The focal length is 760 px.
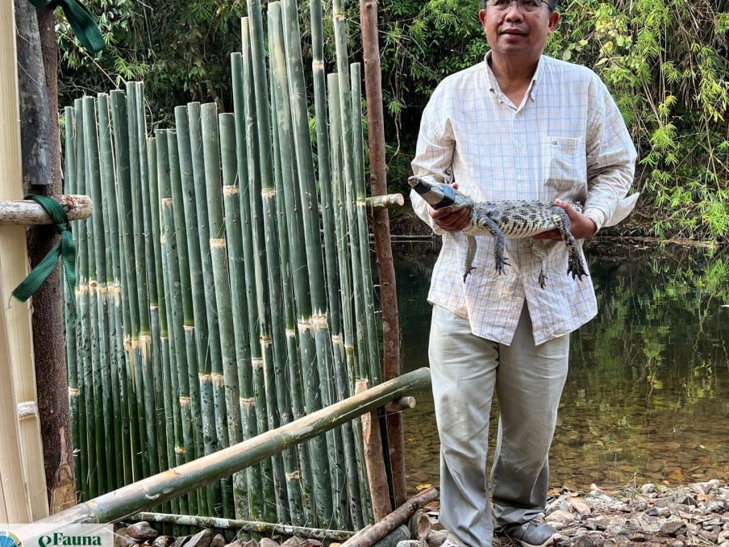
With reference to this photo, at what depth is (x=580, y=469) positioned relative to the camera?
13.7 ft

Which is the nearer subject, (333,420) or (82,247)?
(333,420)

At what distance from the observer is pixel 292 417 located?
2862 millimetres

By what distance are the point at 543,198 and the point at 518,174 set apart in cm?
10

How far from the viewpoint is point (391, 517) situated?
2.70 m

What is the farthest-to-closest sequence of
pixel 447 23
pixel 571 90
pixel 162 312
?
pixel 447 23
pixel 162 312
pixel 571 90

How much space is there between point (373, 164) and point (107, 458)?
6.22 feet

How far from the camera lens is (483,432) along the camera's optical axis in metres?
2.33

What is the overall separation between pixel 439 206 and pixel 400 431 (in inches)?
42.3

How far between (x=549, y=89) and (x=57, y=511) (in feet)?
5.58

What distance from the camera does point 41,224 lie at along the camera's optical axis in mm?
1568

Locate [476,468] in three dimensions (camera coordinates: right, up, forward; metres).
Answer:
(0.35, -0.60, 2.35)

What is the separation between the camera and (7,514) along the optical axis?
157 cm

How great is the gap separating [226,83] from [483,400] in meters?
8.75

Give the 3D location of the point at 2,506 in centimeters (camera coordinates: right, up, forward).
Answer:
(-72, -46, 156)

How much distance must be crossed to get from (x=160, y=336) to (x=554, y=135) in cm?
186

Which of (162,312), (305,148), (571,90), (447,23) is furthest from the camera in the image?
(447,23)

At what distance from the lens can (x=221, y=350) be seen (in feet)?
9.91

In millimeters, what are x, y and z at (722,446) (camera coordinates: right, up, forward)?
(2119, -1023, 4382)

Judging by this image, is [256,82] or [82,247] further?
[82,247]

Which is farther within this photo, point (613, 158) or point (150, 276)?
point (150, 276)

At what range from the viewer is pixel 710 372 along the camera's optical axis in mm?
5620

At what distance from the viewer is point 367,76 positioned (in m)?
2.61
